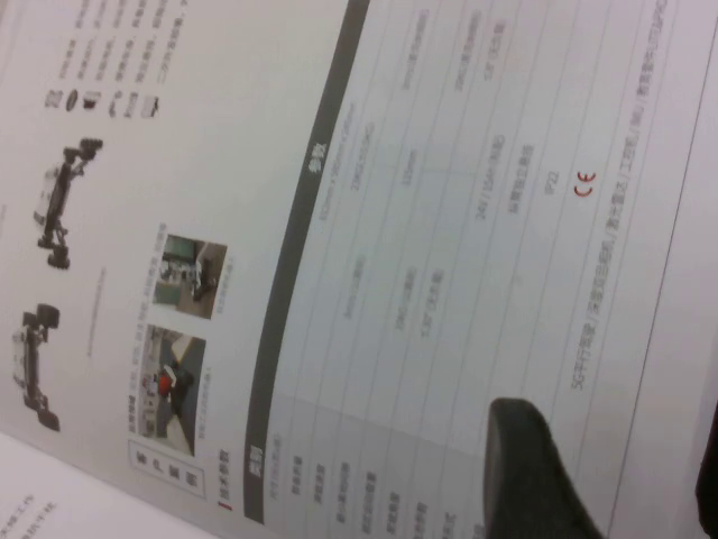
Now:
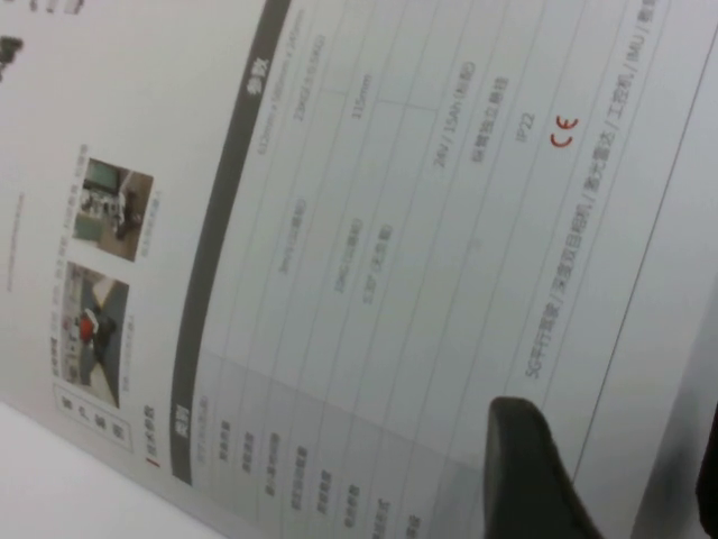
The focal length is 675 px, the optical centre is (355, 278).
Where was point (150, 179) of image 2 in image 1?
[224, 248]
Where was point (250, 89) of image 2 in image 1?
[311, 168]
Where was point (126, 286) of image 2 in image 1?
[203, 342]
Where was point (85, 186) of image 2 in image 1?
[164, 258]
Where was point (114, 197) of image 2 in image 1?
[192, 265]
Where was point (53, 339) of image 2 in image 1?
[131, 397]
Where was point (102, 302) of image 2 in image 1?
[180, 358]
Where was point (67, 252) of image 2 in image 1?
[147, 316]
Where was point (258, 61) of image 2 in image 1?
[317, 145]
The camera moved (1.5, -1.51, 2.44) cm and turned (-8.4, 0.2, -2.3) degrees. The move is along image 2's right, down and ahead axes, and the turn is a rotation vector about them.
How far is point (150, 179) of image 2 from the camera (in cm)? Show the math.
Match in image 1: (224, 248)
Lens distortion: small
With the camera's turn undone = (224, 248) rotated by (8.4, -0.2, 2.3) degrees = (223, 142)
Parallax in x = 223 - 150 = 73 px
Pixels from centre = 223 - 355 = -132 px
Depth = (focal length × move right - pixels from centre × move ahead) / parallax = (675 × 1.5 - (-132) × 2.44) / 73 = (1012.5 - (-322.08)) / 73 = 1334.58 / 73 = 18.3 cm
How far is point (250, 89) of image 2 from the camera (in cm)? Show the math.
Match in image 1: (311, 168)
Lens distortion: small
With the camera's turn undone = (311, 168) rotated by (8.4, -0.2, 2.3) degrees = (314, 61)
Parallax in x = 314 - 250 = 64 px
Pixels from centre = 314 - 355 = -41 px
Depth = (focal length × move right - pixels from centre × move ahead) / parallax = (675 × 1.5 - (-41) × 2.44) / 64 = (1012.5 - (-100.04)) / 64 = 1112.54 / 64 = 17.4 cm
